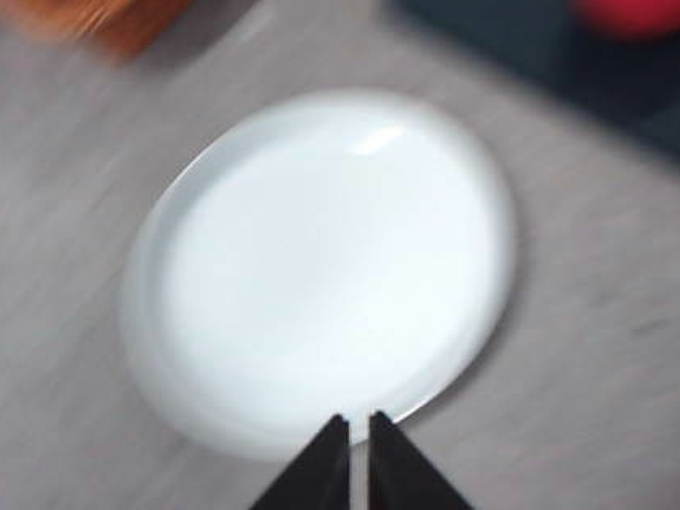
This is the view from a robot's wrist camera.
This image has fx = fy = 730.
the plate located at (319, 265) distance to camera - 371 mm.
dist the plate located at (319, 265) to pixel (381, 465) - 272 mm.
pixel (611, 207) compared to pixel (381, 465), nearer - Pixel (381, 465).
viewer distance to pixel (121, 128) - 439 mm.
pixel (362, 386) camera depth - 339 mm.
sensor-to-pixel (184, 325) distance - 367 mm.
pixel (498, 5) depth from viewpoint - 422 mm.
camera depth of pixel (541, 276) - 351 mm.
